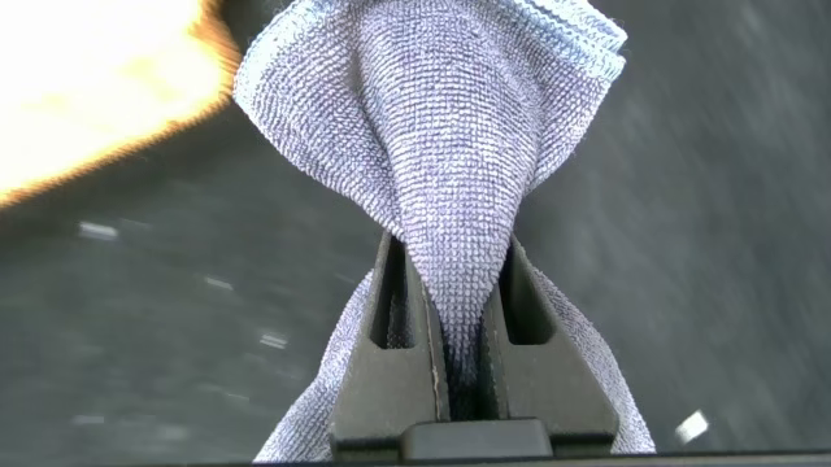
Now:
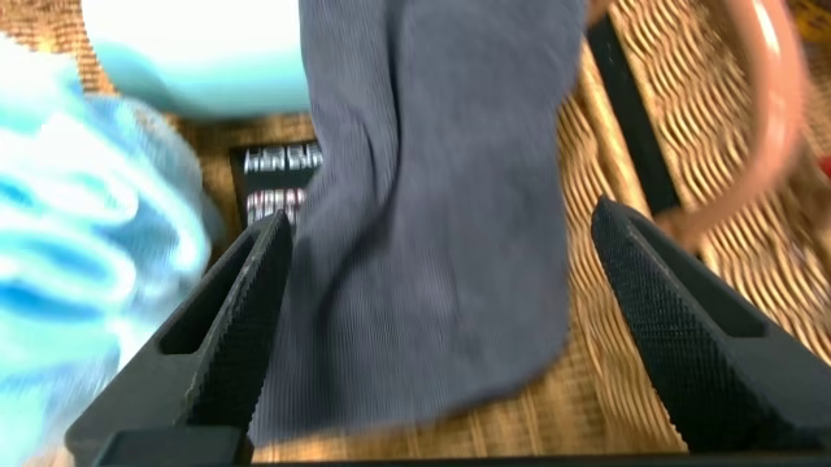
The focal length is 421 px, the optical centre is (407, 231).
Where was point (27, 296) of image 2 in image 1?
out of view
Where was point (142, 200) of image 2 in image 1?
out of view
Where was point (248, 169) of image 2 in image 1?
out of view
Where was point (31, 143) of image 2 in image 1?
out of view
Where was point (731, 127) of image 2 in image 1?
out of view
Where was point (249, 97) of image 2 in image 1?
out of view
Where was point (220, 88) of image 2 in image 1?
out of view
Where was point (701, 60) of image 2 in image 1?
out of view
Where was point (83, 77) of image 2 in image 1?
out of view
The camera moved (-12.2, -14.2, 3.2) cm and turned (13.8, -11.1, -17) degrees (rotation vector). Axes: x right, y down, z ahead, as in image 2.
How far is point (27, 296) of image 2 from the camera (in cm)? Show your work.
In image 1: out of view, so can't triangulate
Depth by eye: about 10.9 cm
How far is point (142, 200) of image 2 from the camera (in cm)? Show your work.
In image 1: out of view, so can't triangulate
Depth by eye: about 12.8 cm
